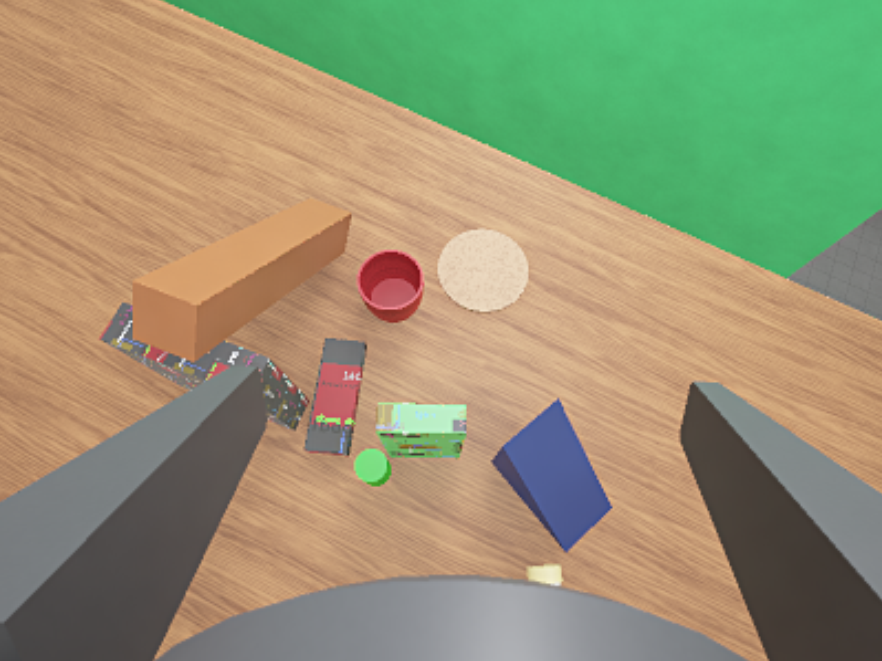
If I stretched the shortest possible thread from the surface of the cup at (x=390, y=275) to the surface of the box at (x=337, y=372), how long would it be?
0.03m
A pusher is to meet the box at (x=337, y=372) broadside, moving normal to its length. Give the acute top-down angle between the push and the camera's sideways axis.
5°
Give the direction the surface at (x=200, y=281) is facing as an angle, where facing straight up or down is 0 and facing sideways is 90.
42°
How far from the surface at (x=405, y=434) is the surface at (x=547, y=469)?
0.14m
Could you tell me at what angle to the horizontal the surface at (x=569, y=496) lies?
44°
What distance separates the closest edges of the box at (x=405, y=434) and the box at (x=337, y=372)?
0.04m
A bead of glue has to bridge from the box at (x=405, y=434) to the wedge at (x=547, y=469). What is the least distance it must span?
0.03m
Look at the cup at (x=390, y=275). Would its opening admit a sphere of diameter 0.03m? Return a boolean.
True
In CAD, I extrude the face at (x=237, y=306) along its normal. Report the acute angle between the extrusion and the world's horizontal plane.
0°
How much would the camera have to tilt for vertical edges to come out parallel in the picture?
70°
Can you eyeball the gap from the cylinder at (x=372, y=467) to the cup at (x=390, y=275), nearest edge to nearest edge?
0.14m
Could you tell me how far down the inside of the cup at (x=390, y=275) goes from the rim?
0.05m
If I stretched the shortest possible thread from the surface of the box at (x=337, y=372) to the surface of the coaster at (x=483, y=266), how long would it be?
0.10m
